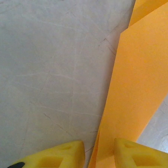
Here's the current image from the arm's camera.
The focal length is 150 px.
[INFO] lateral and vertical TCP move to the paper at pixel 150,75: Right: 36 mm, up: 38 mm
[INFO] the paper at pixel 150,75 along-axis offset from the gripper tips: 25 mm
